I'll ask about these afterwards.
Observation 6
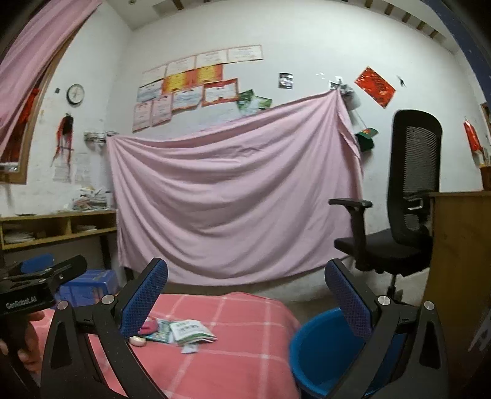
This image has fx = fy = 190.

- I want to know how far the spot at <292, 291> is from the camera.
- That's 113.8 centimetres.
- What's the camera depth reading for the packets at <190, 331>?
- 24.1 centimetres, roughly.
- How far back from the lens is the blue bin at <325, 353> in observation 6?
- The camera is 31.7 centimetres from the blue bin at <325, 353> in observation 6.
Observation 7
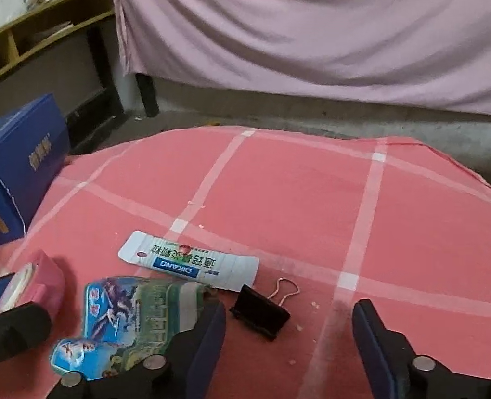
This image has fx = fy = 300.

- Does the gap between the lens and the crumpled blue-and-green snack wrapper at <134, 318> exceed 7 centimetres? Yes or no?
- yes
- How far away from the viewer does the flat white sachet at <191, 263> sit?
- Somewhere near 15.2 centimetres.
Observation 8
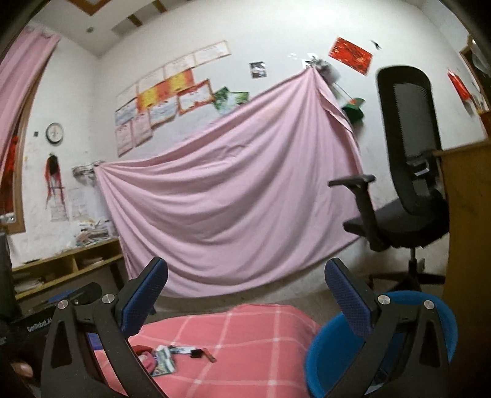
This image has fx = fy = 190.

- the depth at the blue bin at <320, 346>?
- Its depth is about 23.7 centimetres.
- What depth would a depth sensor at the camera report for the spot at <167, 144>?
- Maybe 118.8 centimetres.
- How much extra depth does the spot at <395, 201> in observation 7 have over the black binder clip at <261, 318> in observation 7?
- Something like 4.3 centimetres.
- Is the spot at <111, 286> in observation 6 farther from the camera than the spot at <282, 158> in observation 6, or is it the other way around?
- That would be the spot at <282, 158> in observation 6.
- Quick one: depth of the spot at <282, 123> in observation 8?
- The camera is 101.9 centimetres from the spot at <282, 123> in observation 8.
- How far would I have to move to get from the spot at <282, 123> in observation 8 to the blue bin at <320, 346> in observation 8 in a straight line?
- About 106.8 centimetres, straight-line.
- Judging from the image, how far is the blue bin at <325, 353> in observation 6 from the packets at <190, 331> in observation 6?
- ~33.0 centimetres
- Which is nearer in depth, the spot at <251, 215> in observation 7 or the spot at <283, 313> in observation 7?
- The spot at <283, 313> in observation 7, by the look of it.
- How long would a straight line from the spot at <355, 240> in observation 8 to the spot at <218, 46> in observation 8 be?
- The distance is about 173.5 centimetres.
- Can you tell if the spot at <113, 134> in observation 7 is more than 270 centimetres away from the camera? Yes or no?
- no
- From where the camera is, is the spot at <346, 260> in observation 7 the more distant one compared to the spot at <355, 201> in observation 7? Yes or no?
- no
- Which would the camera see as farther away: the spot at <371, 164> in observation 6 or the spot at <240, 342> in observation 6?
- That's the spot at <371, 164> in observation 6.
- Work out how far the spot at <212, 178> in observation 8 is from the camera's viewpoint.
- The depth is 108.7 centimetres.
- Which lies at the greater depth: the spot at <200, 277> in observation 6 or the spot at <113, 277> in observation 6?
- The spot at <200, 277> in observation 6.
